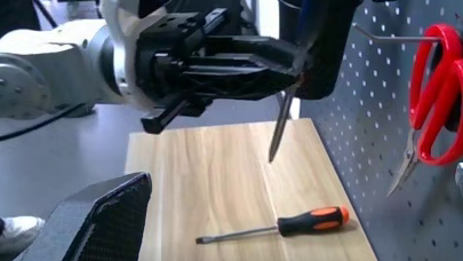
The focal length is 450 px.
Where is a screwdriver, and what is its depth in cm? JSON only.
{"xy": [320, 220], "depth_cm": 51.9}
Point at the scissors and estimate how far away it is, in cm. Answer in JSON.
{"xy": [455, 80], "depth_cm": 26.2}
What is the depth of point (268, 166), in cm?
62.0
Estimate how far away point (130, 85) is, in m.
0.315
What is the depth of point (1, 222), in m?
1.281
